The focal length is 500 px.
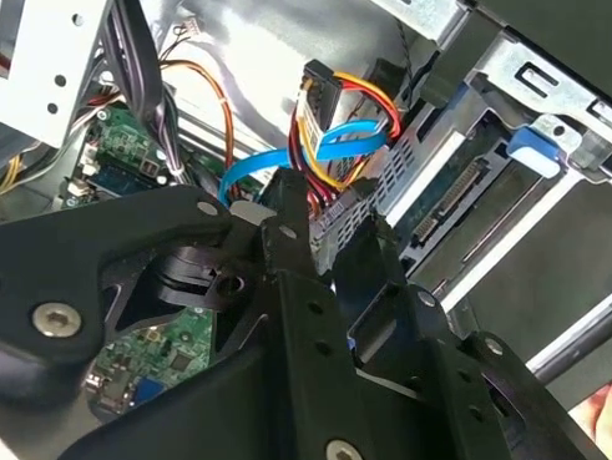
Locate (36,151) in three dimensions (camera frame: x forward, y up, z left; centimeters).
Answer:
(32.6, 5.2, 18.0)

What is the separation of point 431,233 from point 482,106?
0.05 metres

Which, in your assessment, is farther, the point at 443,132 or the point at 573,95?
the point at 443,132

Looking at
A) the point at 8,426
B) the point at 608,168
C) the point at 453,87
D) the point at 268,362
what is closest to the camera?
the point at 8,426

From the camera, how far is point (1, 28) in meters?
0.15

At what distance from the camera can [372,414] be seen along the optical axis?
0.08m

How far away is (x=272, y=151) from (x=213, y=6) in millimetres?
126

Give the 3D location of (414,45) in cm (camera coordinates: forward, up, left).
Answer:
(28.7, 10.5, -6.2)

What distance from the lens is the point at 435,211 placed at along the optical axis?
182 mm

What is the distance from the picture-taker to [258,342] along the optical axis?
8.9 cm

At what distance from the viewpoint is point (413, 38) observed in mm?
292

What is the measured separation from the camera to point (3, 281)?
6.6 cm

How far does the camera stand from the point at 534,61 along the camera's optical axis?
136mm

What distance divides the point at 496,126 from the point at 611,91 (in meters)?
0.04

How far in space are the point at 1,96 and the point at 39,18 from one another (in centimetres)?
3.0

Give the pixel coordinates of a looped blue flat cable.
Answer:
(337, 142)

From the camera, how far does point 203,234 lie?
10.6cm

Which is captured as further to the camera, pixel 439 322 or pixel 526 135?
pixel 526 135
